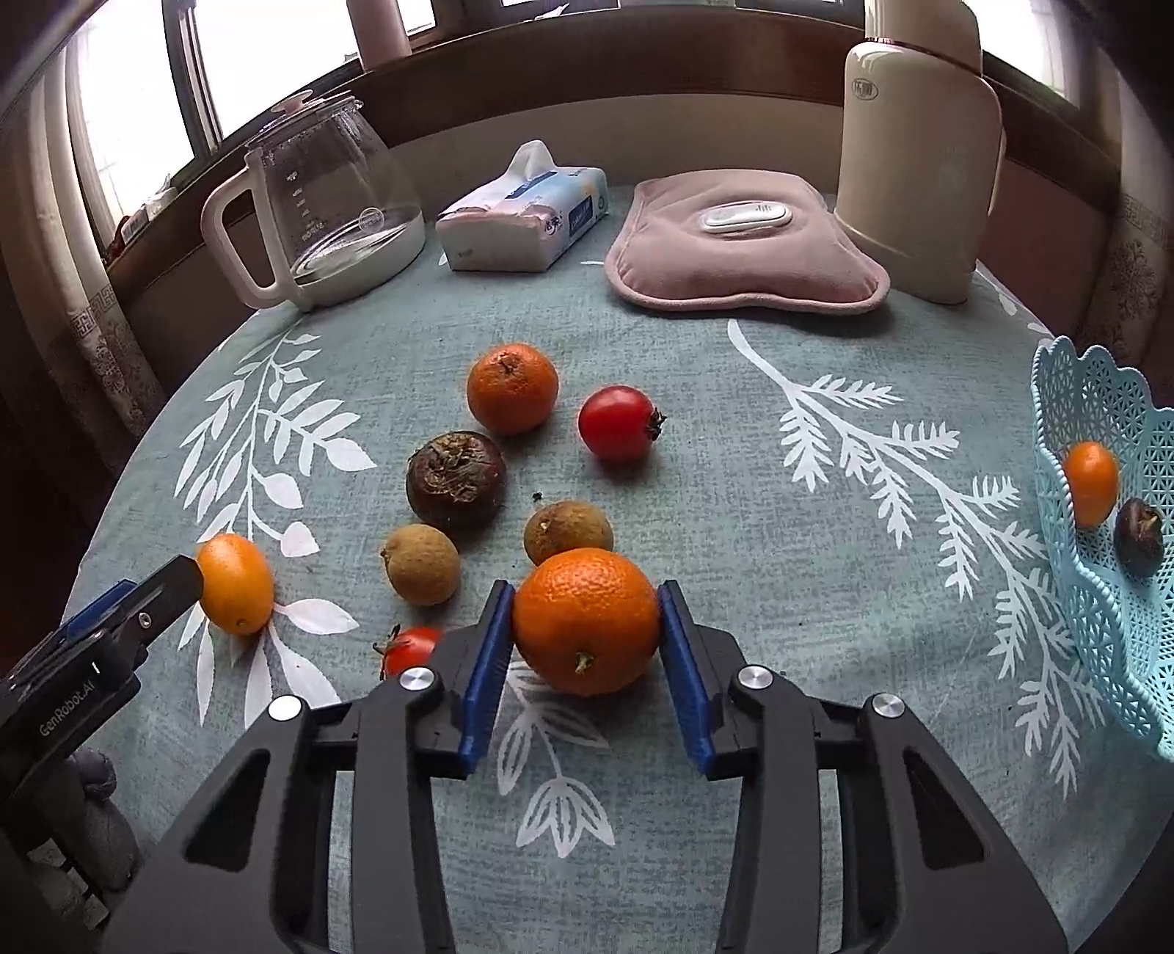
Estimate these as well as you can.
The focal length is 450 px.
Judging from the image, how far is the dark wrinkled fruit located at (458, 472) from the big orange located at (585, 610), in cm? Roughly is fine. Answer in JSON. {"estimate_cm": 8}
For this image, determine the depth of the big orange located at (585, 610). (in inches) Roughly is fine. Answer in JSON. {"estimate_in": 4}
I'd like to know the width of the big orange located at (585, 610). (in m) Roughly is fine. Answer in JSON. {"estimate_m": 0.04}
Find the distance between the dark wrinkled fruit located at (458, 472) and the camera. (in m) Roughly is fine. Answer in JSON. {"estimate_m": 0.16}
